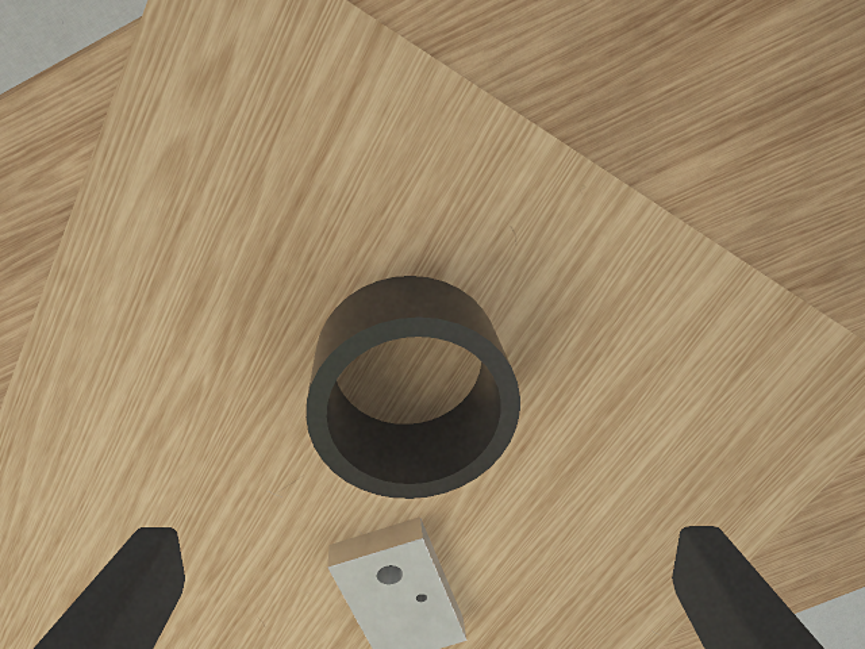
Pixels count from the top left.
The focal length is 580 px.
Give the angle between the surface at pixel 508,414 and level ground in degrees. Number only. 0
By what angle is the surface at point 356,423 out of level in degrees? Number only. 90
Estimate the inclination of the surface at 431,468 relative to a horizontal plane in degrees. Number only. 90
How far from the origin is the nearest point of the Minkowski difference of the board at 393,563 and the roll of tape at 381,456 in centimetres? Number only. 5.7
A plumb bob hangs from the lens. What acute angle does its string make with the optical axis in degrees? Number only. 26
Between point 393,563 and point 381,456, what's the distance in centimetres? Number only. 8.7
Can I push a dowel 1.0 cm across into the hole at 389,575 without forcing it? Yes.
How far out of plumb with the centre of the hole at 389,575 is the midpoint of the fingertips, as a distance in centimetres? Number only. 19.7
